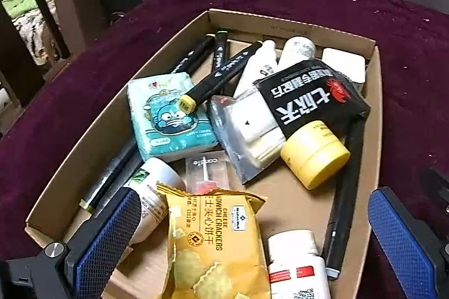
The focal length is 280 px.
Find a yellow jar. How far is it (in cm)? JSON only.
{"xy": [314, 153], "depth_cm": 17.3}
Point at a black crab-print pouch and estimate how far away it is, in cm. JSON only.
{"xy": [309, 96], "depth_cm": 20.3}
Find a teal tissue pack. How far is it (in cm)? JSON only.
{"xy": [171, 119], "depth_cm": 19.9}
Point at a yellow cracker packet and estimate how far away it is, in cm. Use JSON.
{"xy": [212, 255], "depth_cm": 12.3}
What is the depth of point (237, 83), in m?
0.245
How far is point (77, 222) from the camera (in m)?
0.164
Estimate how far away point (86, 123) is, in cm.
22.7
